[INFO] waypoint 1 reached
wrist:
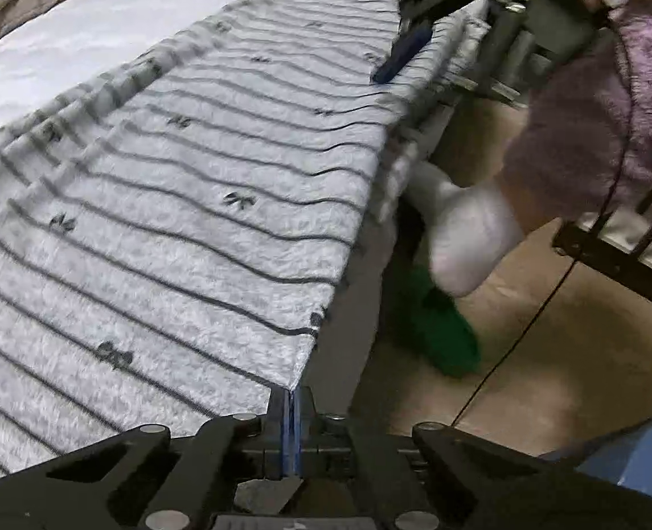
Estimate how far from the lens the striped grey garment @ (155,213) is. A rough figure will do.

229 millimeters

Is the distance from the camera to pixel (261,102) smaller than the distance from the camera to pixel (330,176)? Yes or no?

no

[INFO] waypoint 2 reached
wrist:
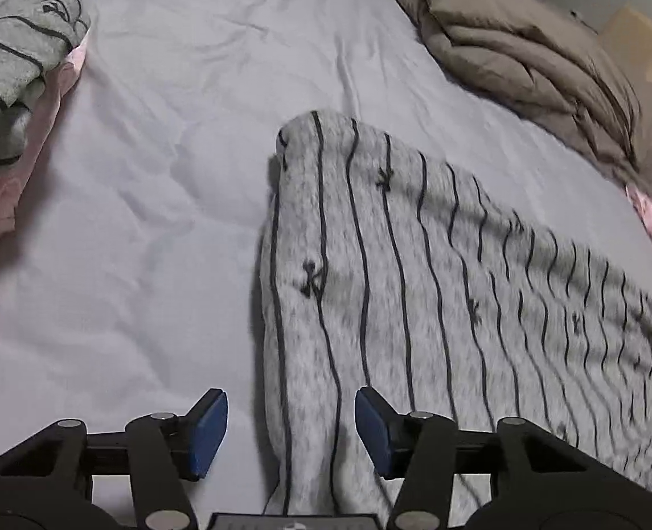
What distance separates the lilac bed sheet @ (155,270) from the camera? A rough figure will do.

208 millimeters

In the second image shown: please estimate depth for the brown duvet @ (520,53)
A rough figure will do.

648 millimeters

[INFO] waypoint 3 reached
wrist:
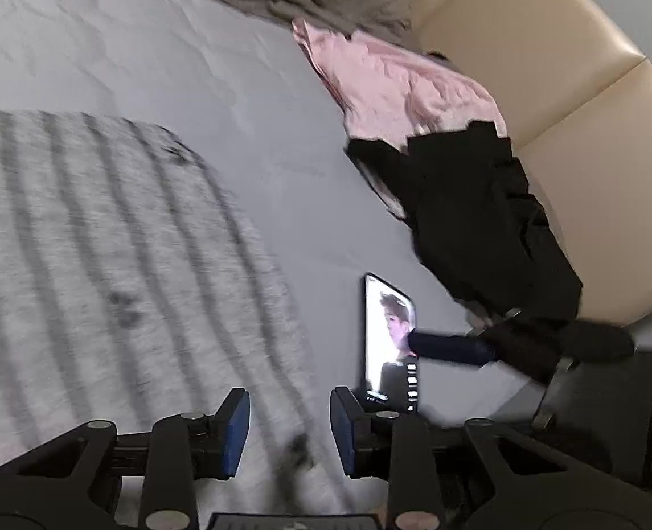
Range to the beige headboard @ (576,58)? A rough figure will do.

785 millimeters

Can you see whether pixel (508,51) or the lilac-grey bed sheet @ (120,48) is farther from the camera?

pixel (508,51)

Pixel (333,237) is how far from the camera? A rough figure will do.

417 millimeters

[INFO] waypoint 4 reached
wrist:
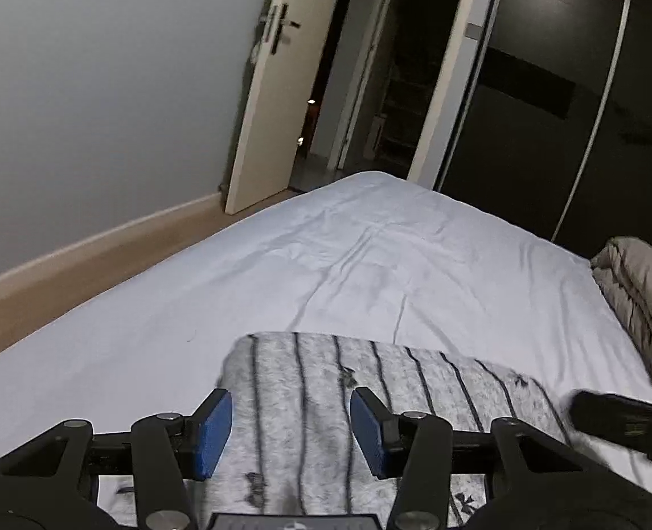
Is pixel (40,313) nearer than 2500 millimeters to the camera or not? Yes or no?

yes

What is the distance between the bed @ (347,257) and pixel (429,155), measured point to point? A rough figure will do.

1782 millimeters

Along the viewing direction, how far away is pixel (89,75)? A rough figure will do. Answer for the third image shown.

312 millimeters

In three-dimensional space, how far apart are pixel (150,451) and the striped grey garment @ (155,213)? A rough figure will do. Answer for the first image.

177 millimeters

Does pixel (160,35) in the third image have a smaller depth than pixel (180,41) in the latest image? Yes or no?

yes

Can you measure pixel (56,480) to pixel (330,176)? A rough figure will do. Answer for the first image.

225 millimeters

